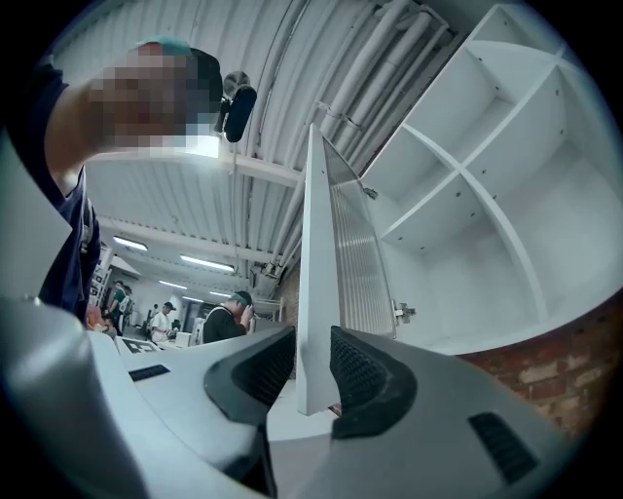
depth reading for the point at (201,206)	1.94 m.
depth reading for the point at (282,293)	3.10 m.
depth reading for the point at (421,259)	0.46 m.
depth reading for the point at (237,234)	2.54 m.
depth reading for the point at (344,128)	0.89 m.
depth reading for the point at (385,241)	0.40 m.
